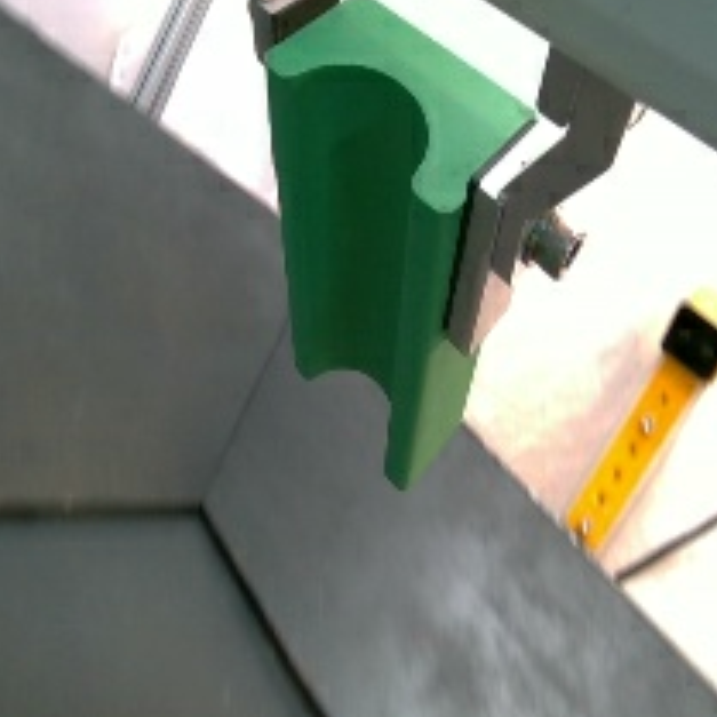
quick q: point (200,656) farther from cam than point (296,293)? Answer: Yes.
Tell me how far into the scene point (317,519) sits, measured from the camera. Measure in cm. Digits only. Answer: 39.5
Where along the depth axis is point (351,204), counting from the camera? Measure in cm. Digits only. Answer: 15.5
